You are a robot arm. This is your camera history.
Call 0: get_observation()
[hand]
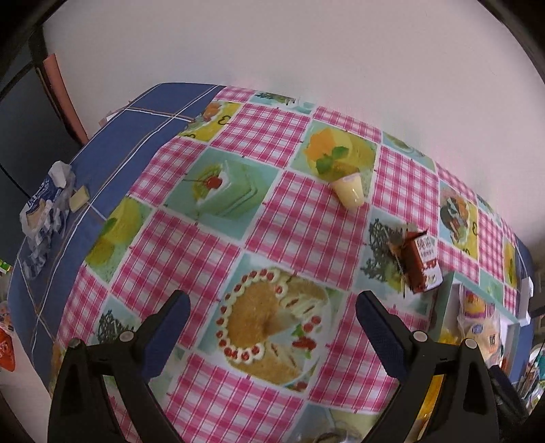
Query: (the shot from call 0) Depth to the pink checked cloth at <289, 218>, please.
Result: Somewhere near 24.0 cm.
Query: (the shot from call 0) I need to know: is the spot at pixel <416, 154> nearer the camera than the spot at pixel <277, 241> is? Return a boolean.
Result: False
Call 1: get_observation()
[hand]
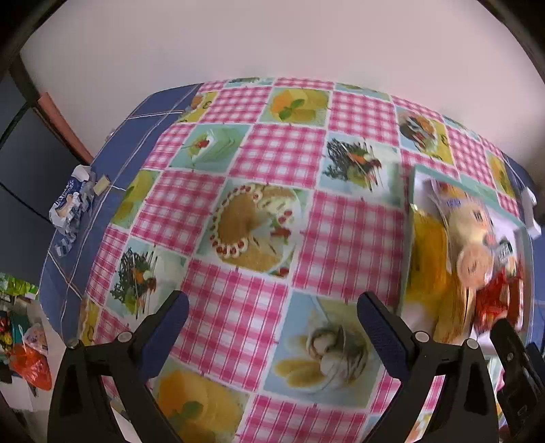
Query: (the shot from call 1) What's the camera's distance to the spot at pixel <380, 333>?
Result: Estimated at 8.0 cm.
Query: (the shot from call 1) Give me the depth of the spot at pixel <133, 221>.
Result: Approximately 27.6 cm.
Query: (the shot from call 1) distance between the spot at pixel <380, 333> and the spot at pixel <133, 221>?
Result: ~33.8 cm
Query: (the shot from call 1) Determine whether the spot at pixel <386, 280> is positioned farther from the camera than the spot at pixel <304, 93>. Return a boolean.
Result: False
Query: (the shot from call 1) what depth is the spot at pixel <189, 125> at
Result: Its depth is about 35.6 cm.
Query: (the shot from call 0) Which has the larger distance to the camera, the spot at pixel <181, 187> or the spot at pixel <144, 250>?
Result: The spot at pixel <181, 187> is more distant.
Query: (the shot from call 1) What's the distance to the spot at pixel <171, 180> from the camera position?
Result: I'd estimate 29.7 cm.
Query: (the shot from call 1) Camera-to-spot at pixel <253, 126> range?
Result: About 32.4 cm from the camera.
